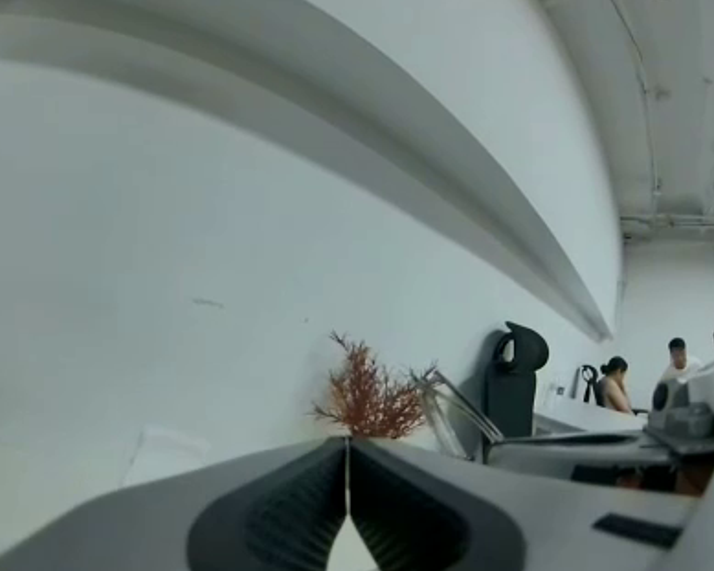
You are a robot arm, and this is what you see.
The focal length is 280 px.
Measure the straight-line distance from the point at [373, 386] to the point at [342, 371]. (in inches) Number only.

3.0

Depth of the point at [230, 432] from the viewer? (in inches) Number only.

16.0

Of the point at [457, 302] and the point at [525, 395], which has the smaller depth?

point at [457, 302]

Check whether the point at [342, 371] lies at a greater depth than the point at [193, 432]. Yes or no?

Yes.

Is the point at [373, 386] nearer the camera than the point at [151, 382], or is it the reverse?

point at [151, 382]

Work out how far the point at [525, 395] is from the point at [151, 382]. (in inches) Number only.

44.4

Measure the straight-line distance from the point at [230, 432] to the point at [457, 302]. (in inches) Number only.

25.5

